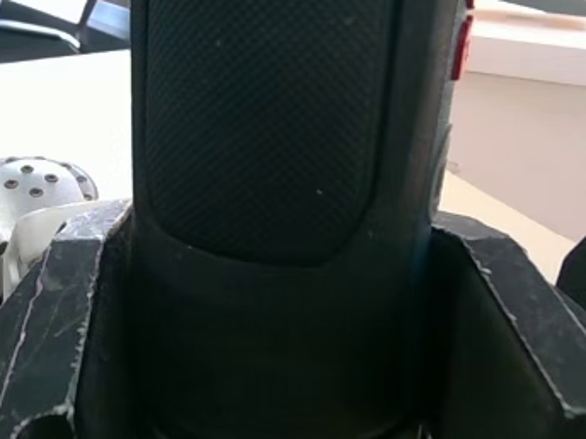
[INFO] the spot at pixel (547,46) z distance from camera: 688 mm.
[INFO] farther item, the spot at pixel (213,102) vs the spot at pixel (43,191): The spot at pixel (43,191).
[INFO] the spot at pixel (160,421) distance to camera: 80 mm.
[INFO] estimated depth of the spot at pixel (264,373): 74 mm.
